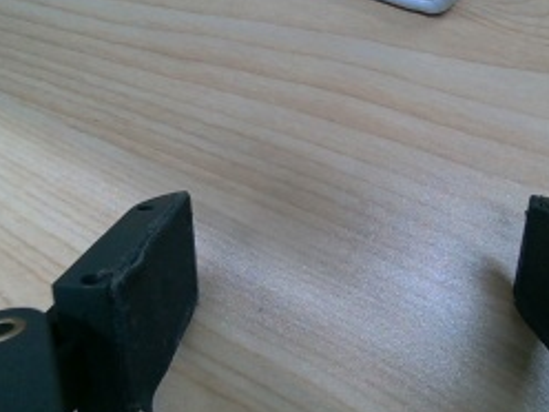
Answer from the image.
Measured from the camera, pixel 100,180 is 0.123 m away.
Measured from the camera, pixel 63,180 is 0.124 m away.
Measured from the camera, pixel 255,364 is 0.099 m away.
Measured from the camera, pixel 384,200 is 0.115 m away.
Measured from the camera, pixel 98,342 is 0.066 m away.
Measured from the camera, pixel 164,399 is 0.097 m away.
